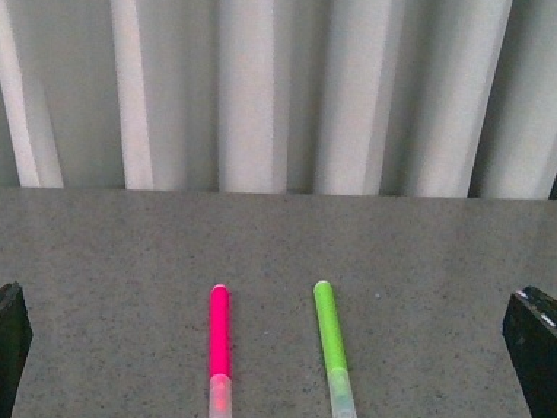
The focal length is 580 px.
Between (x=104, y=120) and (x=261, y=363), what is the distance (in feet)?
1.121

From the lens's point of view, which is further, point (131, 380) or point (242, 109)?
point (242, 109)

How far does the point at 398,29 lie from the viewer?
1.840 feet

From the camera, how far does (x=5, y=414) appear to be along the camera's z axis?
89 millimetres

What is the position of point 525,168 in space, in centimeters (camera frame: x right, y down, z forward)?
(26.5, -4.5, 65.8)

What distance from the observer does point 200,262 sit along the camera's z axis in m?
0.540

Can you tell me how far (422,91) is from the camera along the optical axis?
63.2 centimetres

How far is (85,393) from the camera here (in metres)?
0.406

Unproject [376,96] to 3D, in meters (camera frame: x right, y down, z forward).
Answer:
(0.098, -0.114, 0.598)

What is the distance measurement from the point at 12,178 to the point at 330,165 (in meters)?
0.390

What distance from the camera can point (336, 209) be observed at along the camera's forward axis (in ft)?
2.081

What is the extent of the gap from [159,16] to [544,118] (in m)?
0.404

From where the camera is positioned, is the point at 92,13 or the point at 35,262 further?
the point at 92,13

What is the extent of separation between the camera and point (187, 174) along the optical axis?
67.5cm

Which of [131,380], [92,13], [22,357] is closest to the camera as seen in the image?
[22,357]

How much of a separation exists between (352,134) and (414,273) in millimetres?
165

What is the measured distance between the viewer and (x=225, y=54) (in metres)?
0.578

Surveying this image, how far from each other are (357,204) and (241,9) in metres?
0.243

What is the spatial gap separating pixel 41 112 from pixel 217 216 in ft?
0.715

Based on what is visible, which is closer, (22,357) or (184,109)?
(22,357)

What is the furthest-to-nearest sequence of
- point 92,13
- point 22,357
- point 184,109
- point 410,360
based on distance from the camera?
point 184,109 > point 92,13 > point 410,360 > point 22,357

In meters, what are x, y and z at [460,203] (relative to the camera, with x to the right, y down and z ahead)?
(0.194, -0.007, 0.655)

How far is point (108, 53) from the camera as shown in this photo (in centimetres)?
59.2
